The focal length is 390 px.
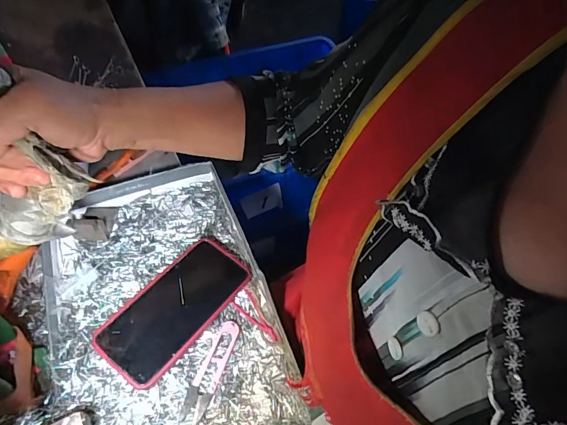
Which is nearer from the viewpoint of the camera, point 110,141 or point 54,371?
point 110,141

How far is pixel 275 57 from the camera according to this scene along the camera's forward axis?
3.417ft

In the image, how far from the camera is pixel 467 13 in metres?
0.204

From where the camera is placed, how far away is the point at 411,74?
23.4 centimetres

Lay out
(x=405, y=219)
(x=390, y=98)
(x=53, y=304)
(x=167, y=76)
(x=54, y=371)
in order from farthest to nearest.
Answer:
(x=167, y=76), (x=53, y=304), (x=54, y=371), (x=390, y=98), (x=405, y=219)

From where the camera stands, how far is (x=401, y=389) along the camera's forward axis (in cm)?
23.4

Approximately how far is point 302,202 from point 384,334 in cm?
73.0

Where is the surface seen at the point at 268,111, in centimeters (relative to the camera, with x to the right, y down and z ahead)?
(-1.5, -9.5, 36.1)

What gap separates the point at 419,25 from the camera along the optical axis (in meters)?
0.235

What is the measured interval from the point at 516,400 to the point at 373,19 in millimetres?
231

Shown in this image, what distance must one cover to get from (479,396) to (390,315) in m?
0.061

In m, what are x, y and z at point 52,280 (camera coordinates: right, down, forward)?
(-0.247, 0.072, 0.414)

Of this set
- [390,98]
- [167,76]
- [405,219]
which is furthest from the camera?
[167,76]

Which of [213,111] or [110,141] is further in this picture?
[213,111]

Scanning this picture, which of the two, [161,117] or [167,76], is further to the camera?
[167,76]

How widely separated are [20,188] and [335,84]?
242 mm

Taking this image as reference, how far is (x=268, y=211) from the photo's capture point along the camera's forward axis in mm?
962

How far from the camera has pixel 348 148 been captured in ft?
0.916

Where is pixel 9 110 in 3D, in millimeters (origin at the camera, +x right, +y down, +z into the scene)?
(-160, -60, 222)

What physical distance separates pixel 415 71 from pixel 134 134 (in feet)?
0.688

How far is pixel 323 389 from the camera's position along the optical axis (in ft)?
1.052

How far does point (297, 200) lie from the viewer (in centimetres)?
95.9

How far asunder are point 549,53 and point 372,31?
12.7 centimetres
